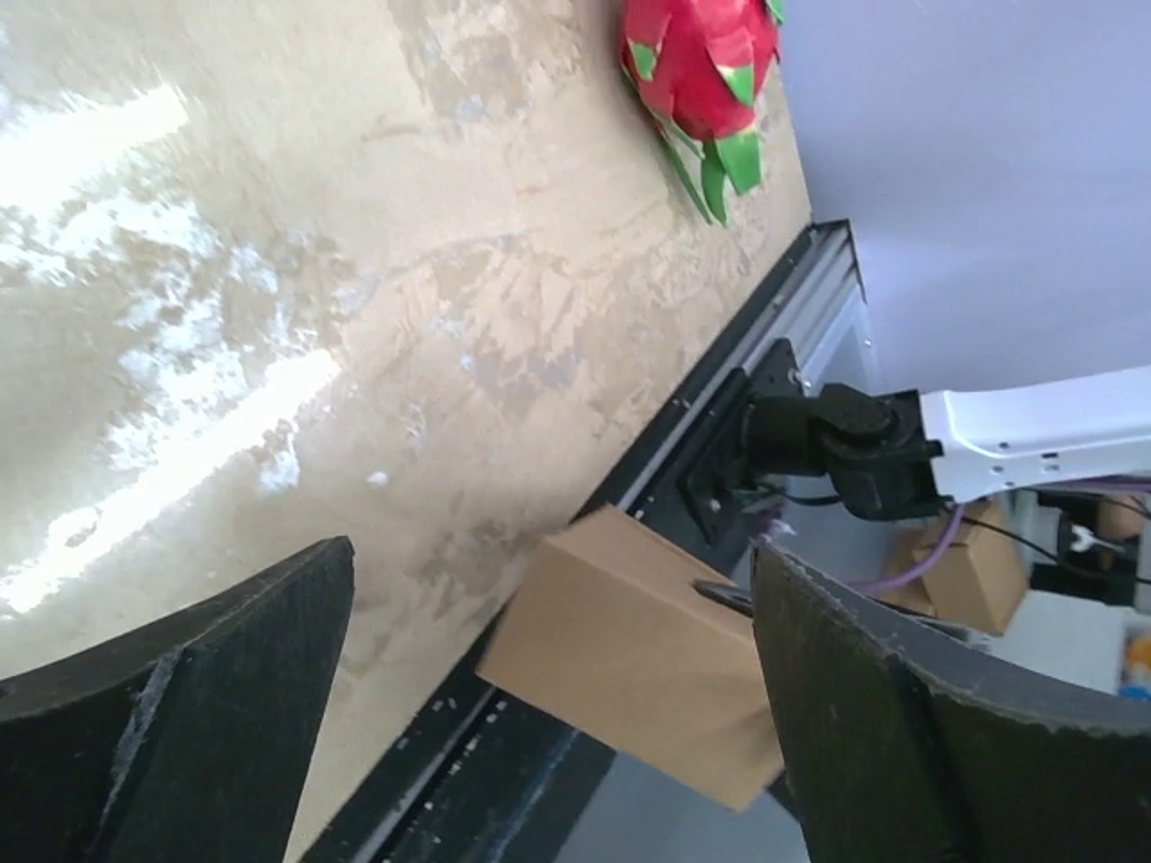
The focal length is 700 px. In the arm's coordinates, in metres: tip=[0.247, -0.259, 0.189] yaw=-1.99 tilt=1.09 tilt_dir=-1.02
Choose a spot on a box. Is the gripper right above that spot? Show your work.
Box: at (608, 642)
Going straight down, the gripper lands at: (215, 493)
Gap right in the image ≈ 0.064 m
Gap up in the image ≈ -0.042 m
Image right, in the arm's axes = (cos(yaw), sin(yaw)) = (cos(-1.99), sin(-1.99)) = (-0.407, -0.913)
Image up, in the arm's axes = (-sin(yaw), cos(yaw)) = (0.913, -0.407)
Move = gap right · image right + gap up · image up = 0.064 · (-0.407, -0.913) + (-0.042) · (0.913, -0.407) = (-0.064, -0.041) m
Target = tip + move = (0.247, -0.259) + (-0.064, -0.041) = (0.183, -0.300) m
Length of the move = √((-0.064)² + (-0.041)²) = 0.076 m
Lined up (within 0.02 m)? 0.076 ≥ 0.02, so no
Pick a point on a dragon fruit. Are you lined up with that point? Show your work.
Dragon fruit: at (696, 58)
Going straight down, the gripper lands at: (215, 493)
Gap right in the image ≈ 0.232 m
Gap up in the image ≈ 0.234 m
Image right, in the arm's axes = (cos(yaw), sin(yaw)) = (cos(-1.99), sin(-1.99)) = (-0.407, -0.913)
Image up, in the arm's axes = (-sin(yaw), cos(yaw)) = (0.913, -0.407)
Move = gap right · image right + gap up · image up = 0.232 · (-0.407, -0.913) + 0.234 · (0.913, -0.407) = (0.119, -0.307) m
Target = tip + move = (0.247, -0.259) + (0.119, -0.307) = (0.366, -0.566) m
Length of the move = √(0.119² + (-0.307)²) = 0.329 m
Lined up (within 0.02 m)? 0.329 ≥ 0.02, so no
